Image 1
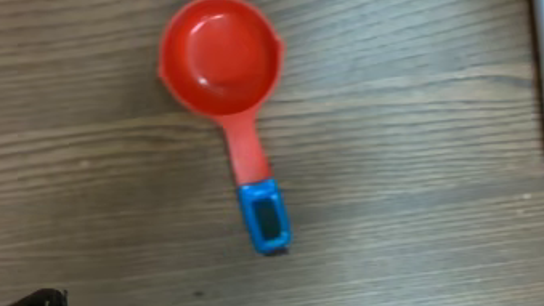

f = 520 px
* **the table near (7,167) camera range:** 32.8 centimeters.
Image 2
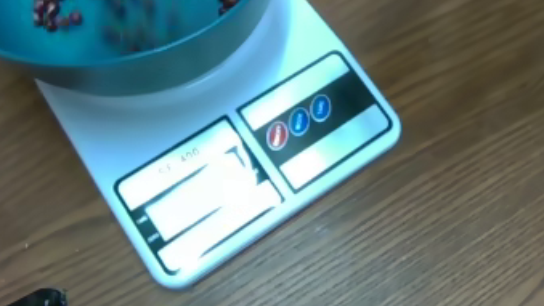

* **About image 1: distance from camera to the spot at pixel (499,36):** 29.9 centimeters.
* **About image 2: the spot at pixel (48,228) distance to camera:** 28.6 centimeters.
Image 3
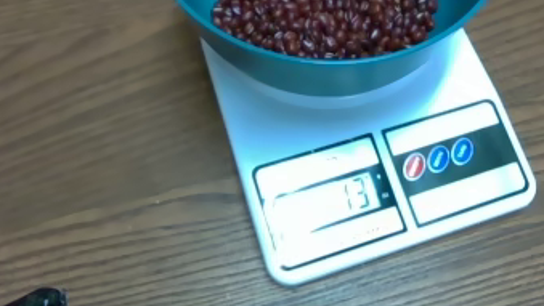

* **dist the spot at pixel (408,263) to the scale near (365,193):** 4.5 centimeters.
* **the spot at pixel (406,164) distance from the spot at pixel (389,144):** 1.4 centimeters.
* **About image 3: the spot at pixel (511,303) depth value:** 26.2 centimeters.
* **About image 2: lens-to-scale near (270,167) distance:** 27.5 centimeters.
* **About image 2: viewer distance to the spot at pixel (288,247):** 27.6 centimeters.
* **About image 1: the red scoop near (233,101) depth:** 29.9 centimeters.
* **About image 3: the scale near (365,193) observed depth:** 27.1 centimeters.
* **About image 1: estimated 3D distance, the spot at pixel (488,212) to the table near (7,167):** 29.5 centimeters.
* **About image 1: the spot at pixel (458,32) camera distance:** 30.0 centimeters.
